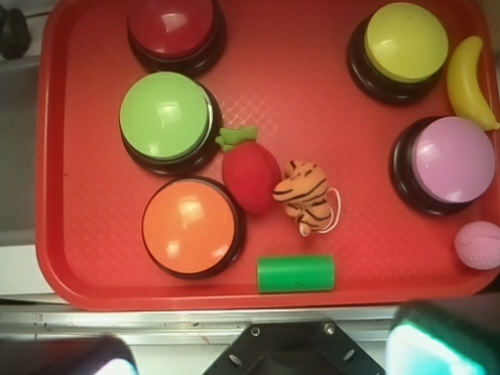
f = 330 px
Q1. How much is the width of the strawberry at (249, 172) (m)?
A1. 0.046 m

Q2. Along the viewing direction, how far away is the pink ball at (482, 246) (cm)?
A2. 27.2 cm

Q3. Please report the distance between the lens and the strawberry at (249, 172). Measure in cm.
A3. 26.4 cm

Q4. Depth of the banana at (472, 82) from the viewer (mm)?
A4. 280 mm

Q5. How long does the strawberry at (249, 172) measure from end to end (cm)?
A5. 7.2 cm

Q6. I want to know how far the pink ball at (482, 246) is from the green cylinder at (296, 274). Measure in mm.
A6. 158 mm

